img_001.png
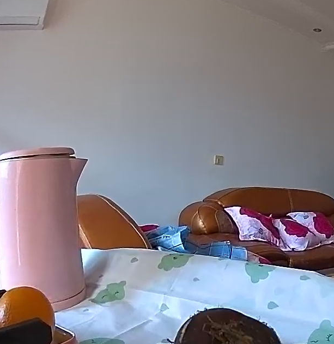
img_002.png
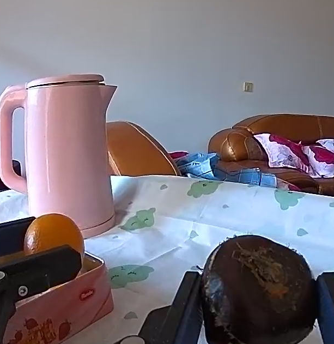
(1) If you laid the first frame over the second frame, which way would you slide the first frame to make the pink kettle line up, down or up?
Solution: Up.
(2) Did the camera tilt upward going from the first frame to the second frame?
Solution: No.
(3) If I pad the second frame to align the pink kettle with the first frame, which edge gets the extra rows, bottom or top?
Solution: Top.
